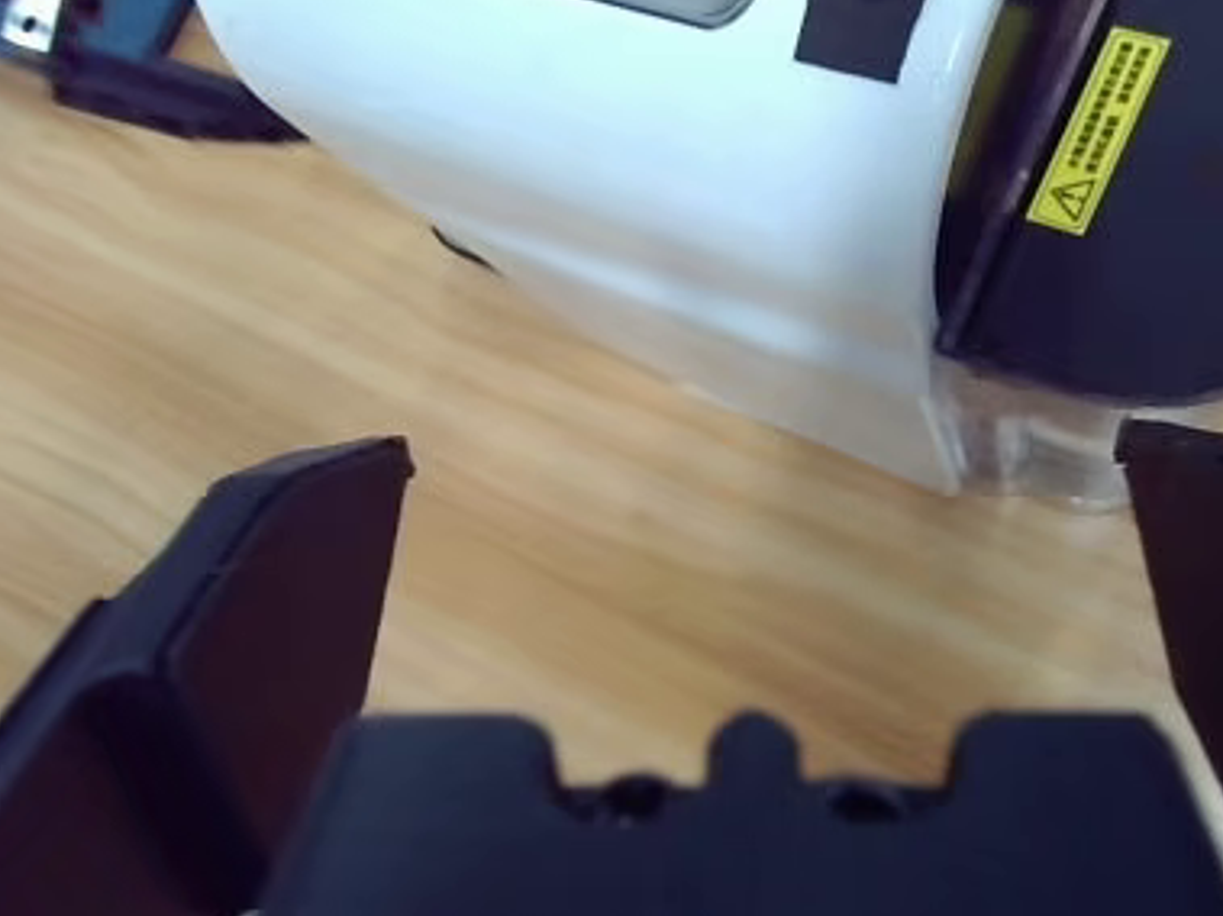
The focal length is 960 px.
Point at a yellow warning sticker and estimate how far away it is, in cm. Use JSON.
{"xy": [1101, 130], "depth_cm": 19.9}
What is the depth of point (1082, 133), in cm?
20.0
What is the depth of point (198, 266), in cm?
47.6
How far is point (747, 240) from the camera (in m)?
0.196
